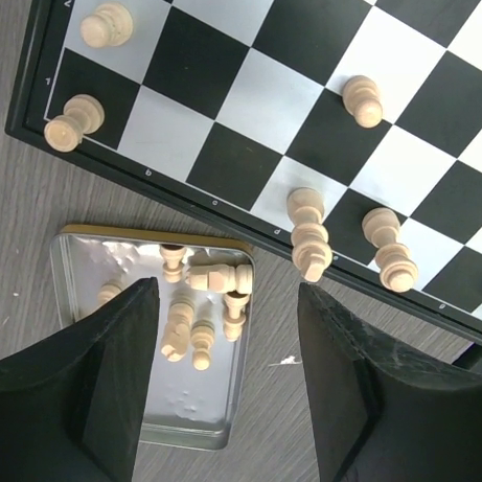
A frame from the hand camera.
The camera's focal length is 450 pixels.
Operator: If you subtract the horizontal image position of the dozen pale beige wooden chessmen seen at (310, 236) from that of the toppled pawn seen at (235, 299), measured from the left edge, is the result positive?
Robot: No.
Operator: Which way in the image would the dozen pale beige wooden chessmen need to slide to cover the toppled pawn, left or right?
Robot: Left.
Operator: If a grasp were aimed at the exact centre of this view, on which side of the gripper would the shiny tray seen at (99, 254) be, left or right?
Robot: Left.
